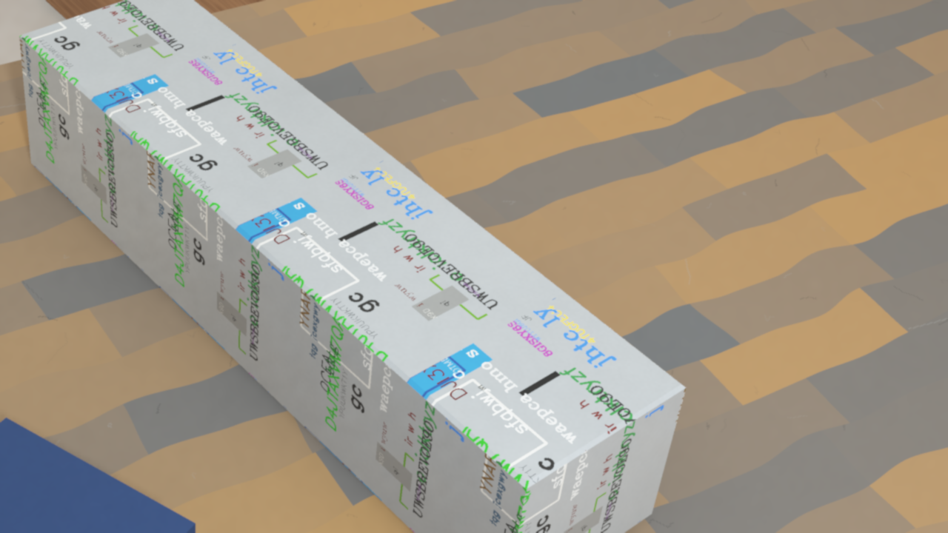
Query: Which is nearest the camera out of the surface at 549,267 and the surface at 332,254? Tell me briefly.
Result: The surface at 332,254, by the look of it.
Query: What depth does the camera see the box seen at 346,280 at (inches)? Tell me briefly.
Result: 13.1 inches.
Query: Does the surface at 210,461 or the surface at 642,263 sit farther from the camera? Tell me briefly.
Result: Looks like the surface at 642,263.
